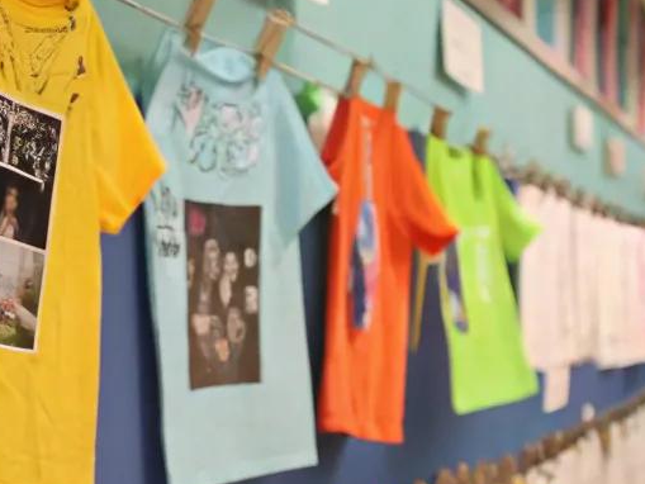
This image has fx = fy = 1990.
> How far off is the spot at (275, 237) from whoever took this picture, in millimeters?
1314 millimeters, roughly.
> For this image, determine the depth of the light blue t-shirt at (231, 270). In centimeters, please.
Depth: 126.0 centimeters.
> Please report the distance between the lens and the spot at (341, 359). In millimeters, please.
Approximately 1438 millimeters.
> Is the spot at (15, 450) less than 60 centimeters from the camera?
No.
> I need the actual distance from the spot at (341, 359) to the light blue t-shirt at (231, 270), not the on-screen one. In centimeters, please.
Just about 20.7 centimeters.
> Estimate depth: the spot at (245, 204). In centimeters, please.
127.3 centimeters, roughly.
